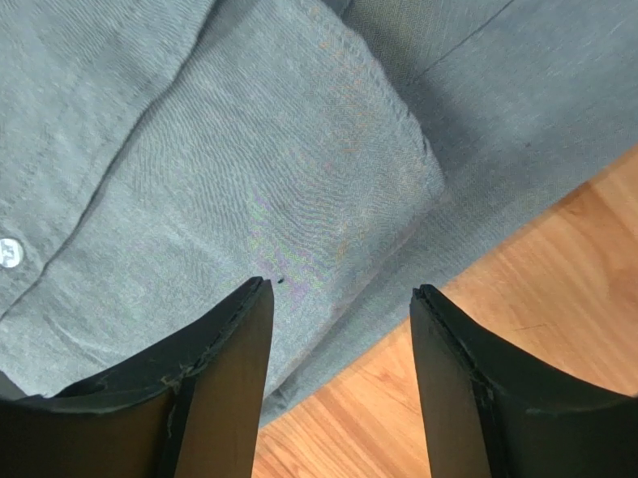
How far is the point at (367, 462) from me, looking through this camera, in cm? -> The point at (367, 462) sits about 25.2 centimetres away.
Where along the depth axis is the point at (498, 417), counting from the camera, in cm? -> Looks like 6.4 centimetres.
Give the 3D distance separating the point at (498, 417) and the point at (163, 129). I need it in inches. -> It comes to 5.9 inches.
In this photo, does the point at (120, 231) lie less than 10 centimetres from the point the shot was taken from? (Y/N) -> N
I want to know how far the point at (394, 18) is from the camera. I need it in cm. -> About 16.1 centimetres.
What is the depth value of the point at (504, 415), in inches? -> Close to 2.4 inches.
